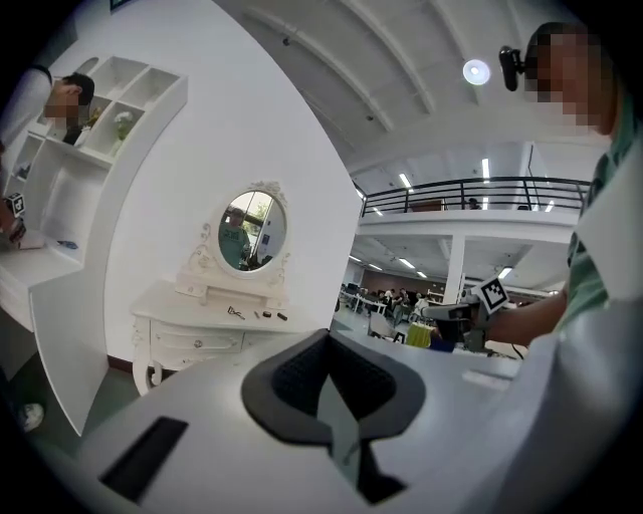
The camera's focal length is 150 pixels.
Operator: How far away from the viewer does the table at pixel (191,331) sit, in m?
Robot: 0.46
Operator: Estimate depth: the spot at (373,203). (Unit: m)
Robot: 4.19
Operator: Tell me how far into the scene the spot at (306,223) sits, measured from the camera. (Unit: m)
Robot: 1.25
